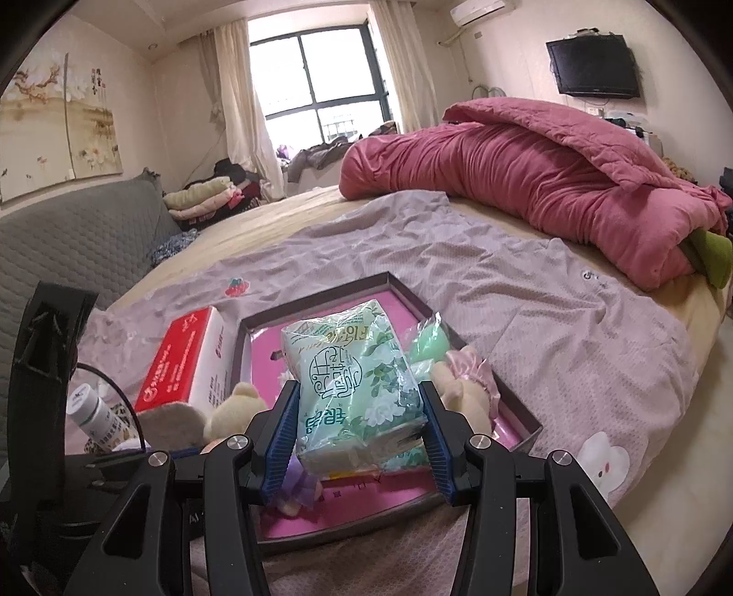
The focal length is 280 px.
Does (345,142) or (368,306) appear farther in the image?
(345,142)

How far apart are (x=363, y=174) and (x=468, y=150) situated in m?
0.48

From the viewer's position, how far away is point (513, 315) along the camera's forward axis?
296mm

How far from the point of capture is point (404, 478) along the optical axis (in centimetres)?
17.9

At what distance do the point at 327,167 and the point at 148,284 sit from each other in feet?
7.81

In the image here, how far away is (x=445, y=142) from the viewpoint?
790 millimetres

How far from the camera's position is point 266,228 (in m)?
1.04

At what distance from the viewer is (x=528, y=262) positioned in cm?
36.5

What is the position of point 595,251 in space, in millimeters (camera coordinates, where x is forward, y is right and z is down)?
(382, 434, -114)

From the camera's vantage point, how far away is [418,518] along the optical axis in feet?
0.50

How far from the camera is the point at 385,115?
314.4 cm

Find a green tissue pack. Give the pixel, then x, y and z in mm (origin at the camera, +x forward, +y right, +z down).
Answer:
[353, 376], at (116, -3, 26)

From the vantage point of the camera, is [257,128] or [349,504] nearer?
[349,504]

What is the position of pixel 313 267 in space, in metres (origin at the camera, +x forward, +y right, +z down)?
(0.550, -0.096, -0.090)

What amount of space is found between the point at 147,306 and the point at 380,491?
75.3 cm

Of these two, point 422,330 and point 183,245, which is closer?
point 422,330

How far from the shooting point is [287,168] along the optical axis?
2.58 m

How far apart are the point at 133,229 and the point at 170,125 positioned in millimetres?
1843
